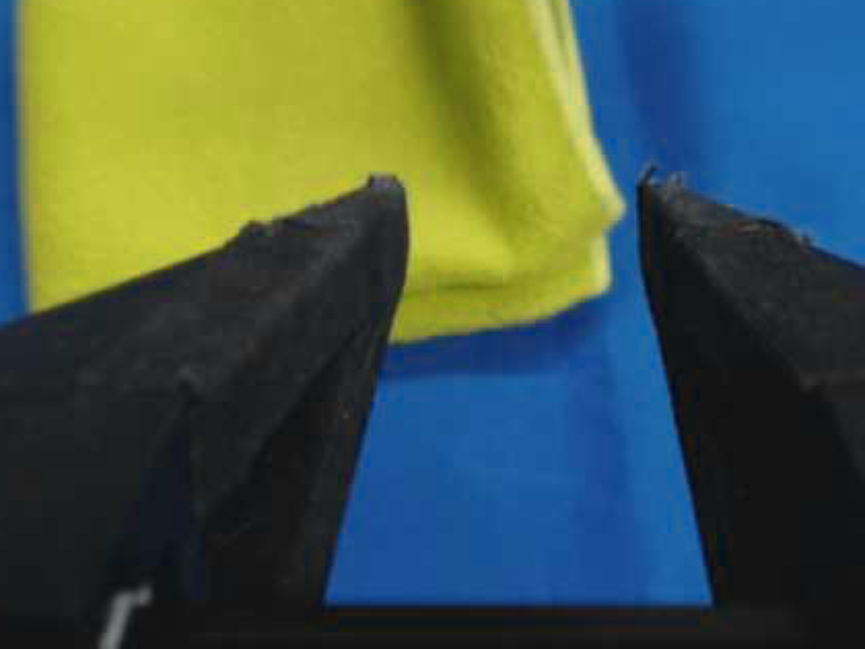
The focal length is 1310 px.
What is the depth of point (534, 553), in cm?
28.8
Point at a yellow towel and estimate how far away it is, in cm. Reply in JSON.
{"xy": [285, 5], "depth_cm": 32.3}
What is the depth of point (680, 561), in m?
0.284
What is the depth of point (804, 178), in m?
0.308
